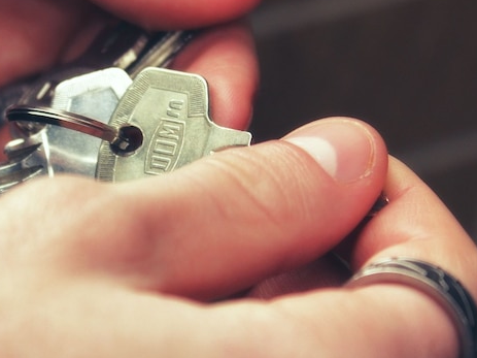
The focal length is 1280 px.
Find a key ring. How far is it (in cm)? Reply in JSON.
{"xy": [79, 125], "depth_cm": 24.9}
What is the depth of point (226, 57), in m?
0.278
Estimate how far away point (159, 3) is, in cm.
27.6
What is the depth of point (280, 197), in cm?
22.1
